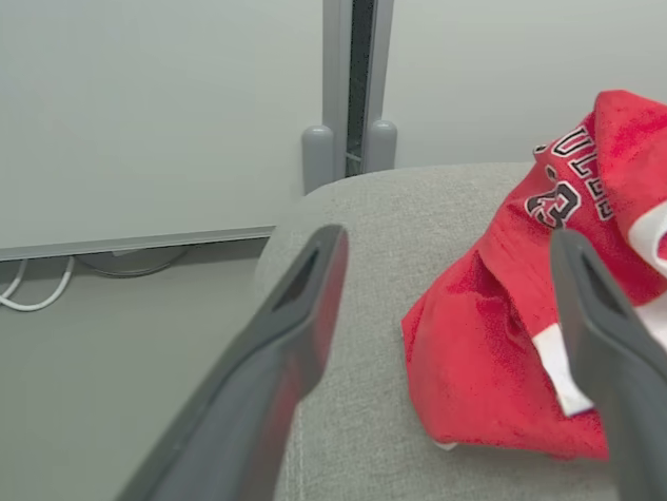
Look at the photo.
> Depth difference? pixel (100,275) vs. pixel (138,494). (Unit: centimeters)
about 72.9 cm
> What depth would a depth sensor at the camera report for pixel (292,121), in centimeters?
about 63.6 cm
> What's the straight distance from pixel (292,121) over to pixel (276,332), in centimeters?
about 57.8 cm
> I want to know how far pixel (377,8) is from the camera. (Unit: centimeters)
about 55.0 cm
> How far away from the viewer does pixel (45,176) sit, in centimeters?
about 65.3 cm
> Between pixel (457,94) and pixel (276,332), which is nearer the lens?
pixel (276,332)
